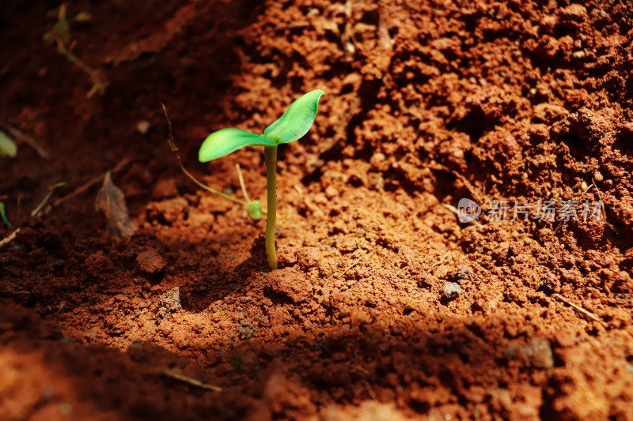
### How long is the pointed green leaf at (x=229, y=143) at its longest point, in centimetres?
2cm.

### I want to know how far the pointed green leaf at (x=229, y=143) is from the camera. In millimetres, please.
143mm.

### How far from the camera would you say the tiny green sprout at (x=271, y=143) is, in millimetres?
148mm.

